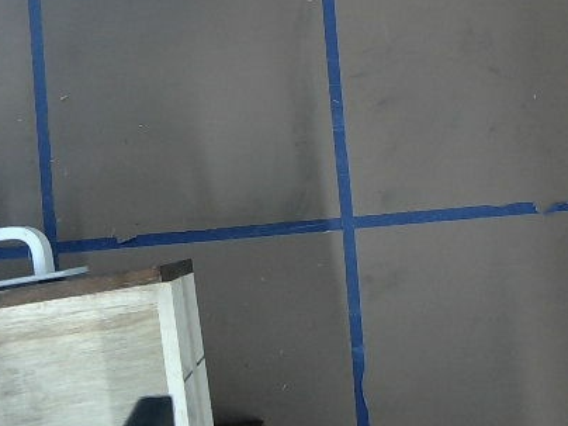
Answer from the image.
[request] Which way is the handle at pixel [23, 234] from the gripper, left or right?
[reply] Left.
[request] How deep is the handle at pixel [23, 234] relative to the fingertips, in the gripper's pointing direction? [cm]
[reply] Approximately 22.1 cm.
